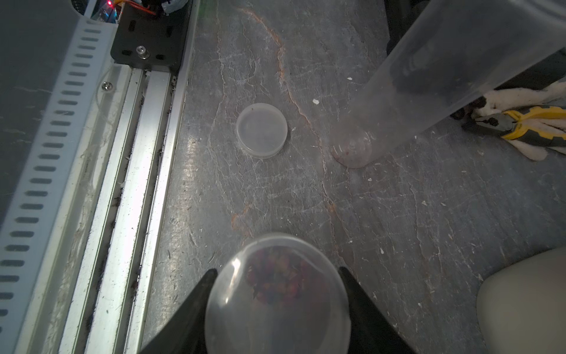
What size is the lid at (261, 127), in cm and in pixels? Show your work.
Actual size ≈ 5.7 cm
Endpoints: (261, 103), (261, 158)
Size in pixels = 158 - 103 = 55 px
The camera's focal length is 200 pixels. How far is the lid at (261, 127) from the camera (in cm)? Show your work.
Distance from the camera = focal length * actual size / size in pixels = 200 * 5.7 / 55 = 20.7 cm
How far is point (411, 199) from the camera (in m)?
0.227
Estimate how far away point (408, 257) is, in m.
0.209
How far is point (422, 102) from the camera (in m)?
0.122
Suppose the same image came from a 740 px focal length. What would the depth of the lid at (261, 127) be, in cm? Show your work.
Distance from the camera = focal length * actual size / size in pixels = 740 * 5.7 / 55 = 76.7 cm
